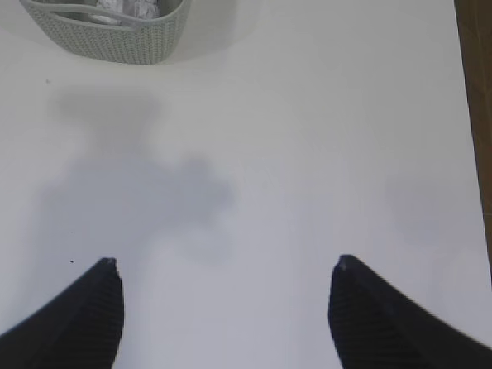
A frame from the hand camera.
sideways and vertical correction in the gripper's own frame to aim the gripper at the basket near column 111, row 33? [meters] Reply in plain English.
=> Aligning the claw with the basket near column 111, row 33 in the gripper frame takes 0.093 m to the left and 0.044 m up.
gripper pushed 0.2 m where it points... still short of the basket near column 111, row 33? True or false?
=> True.
